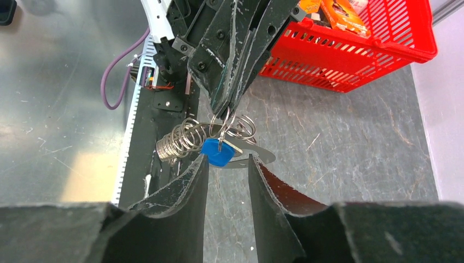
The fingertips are 397 millimetres off the table.
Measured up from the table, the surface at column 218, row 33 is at 385 millimetres.
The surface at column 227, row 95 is 410 millimetres above the table.
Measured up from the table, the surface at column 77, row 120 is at 0 millimetres.
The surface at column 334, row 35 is 235 millimetres above the table.
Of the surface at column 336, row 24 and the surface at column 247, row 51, the surface at column 336, row 24 is lower.
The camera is 541 millimetres above the table.
